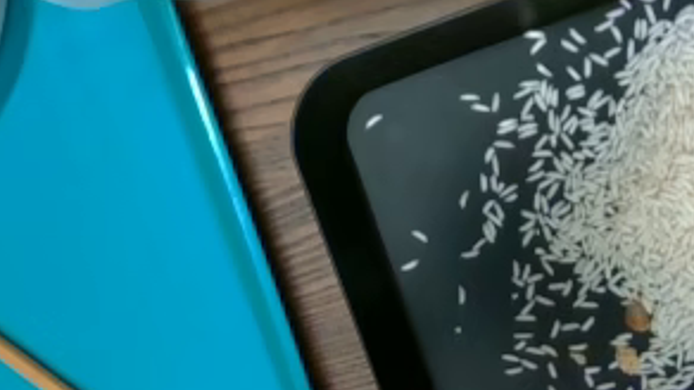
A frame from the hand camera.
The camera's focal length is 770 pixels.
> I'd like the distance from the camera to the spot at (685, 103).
Approximately 25 cm.
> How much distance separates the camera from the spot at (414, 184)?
That's 27 cm.
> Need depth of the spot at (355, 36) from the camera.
About 27 cm.
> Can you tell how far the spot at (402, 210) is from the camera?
About 27 cm.
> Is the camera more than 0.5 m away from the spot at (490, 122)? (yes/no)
no
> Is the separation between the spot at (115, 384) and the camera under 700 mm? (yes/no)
yes
